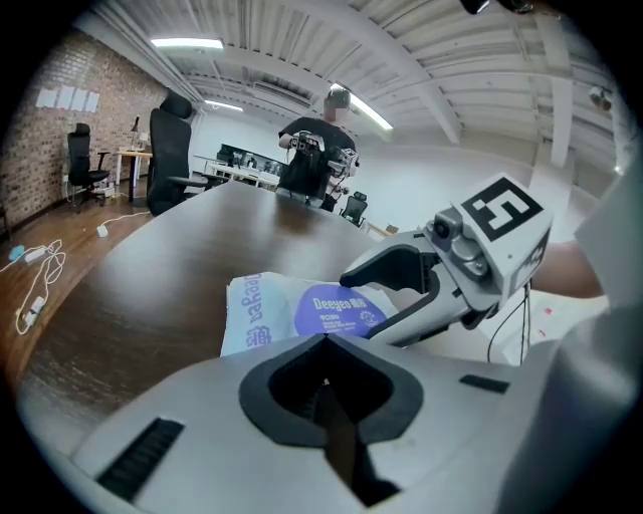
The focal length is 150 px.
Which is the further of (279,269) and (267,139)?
(267,139)

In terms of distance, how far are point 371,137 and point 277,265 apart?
487.6 cm

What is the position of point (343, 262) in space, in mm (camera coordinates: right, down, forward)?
(45, 11, 345)

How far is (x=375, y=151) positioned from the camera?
337.2 cm

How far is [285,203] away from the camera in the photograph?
0.70 meters

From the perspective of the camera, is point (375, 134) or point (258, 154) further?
point (258, 154)

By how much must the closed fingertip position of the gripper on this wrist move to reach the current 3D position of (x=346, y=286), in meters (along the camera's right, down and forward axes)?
(0.017, -0.021, 0.058)

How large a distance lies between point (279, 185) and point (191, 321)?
39.13 inches

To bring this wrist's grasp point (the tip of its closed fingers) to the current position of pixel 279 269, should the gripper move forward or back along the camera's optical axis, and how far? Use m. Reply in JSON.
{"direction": "forward", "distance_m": 0.111}

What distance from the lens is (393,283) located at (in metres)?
0.18

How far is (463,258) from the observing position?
9.5 centimetres

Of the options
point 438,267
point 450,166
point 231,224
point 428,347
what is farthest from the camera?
point 450,166

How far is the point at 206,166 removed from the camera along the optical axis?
3.59 m

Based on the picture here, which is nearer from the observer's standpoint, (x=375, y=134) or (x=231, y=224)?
(x=231, y=224)

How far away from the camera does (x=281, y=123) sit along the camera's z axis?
12.707 feet

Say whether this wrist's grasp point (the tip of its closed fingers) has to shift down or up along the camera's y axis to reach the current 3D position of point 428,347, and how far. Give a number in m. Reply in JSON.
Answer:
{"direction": "down", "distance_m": 0.091}

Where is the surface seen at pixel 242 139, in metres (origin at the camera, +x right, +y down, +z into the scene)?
(-2.631, -3.869, 3.843)

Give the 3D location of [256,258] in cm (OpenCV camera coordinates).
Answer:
(-10.1, 0.1, 21.9)

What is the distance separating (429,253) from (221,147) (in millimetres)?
6202

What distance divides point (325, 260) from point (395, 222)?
9.883 feet

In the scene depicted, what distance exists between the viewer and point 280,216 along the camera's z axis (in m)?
0.47

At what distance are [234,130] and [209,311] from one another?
19.703 feet

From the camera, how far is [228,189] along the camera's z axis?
53.1 centimetres

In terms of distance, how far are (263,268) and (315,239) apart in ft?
0.73

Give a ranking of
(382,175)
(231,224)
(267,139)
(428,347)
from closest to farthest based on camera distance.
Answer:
(428,347)
(231,224)
(382,175)
(267,139)

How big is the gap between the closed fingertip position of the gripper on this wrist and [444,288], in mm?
92

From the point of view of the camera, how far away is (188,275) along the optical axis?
0.438 ft
